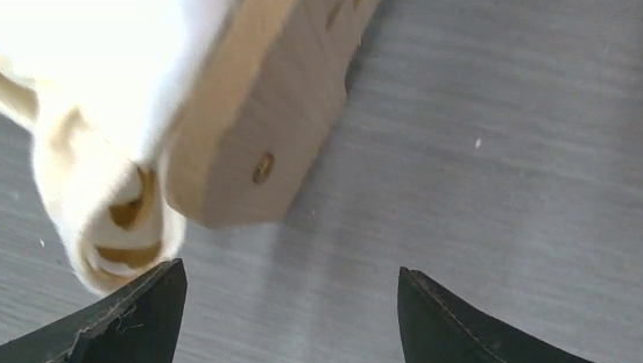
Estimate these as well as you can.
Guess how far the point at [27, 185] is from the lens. 28.7 cm
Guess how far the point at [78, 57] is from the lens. 13.4 cm
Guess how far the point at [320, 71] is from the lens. 18.6 cm
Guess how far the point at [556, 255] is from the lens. 25.7 cm
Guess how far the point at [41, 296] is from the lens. 28.2 cm
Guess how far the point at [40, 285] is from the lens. 28.2 cm
